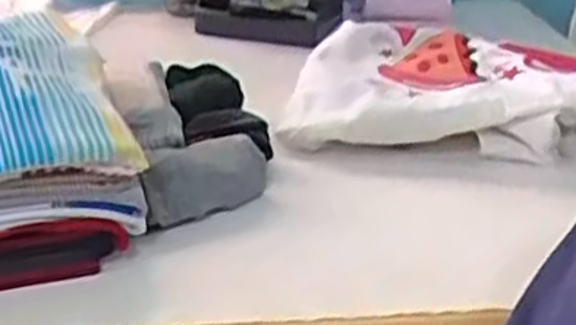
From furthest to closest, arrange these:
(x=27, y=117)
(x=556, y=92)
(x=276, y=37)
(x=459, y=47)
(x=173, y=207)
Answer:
(x=276, y=37) > (x=459, y=47) > (x=556, y=92) > (x=173, y=207) > (x=27, y=117)

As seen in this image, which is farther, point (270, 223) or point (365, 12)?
point (365, 12)

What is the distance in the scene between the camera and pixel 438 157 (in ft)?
2.312

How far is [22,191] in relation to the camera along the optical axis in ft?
1.680

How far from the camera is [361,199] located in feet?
2.200

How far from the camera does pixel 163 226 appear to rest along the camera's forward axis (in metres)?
0.598

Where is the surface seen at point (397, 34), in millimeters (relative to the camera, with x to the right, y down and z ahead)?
(102, -119, 807)

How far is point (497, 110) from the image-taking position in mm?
687

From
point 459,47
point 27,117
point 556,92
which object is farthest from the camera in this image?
point 459,47

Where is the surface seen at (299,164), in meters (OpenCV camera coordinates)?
(0.009, 0.002, 0.689)

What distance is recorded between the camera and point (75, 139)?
0.515 metres

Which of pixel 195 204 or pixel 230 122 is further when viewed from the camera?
pixel 230 122

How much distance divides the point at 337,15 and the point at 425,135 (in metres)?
0.392

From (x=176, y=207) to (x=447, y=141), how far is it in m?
0.237

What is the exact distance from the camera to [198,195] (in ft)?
1.990

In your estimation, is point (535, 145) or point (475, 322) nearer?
point (475, 322)

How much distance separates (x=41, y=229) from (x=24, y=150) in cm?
5.2

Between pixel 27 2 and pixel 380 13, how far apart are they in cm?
43.0

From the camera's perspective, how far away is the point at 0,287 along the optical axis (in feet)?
1.738

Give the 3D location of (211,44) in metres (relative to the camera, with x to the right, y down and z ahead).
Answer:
(-0.083, -0.128, 0.947)

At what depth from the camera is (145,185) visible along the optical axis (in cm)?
58.2

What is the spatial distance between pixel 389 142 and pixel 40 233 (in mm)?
300

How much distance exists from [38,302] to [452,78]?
1.308 feet
